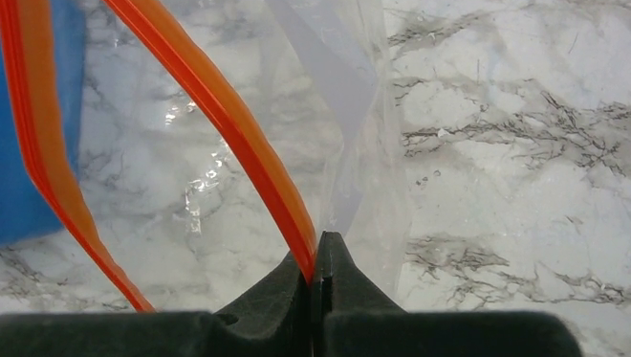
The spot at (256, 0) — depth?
42.3 cm

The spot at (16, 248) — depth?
47.8 cm

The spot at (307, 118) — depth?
40.4 cm

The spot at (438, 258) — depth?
36.9 cm

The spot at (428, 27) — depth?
38.1 cm

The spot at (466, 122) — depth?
36.9 cm

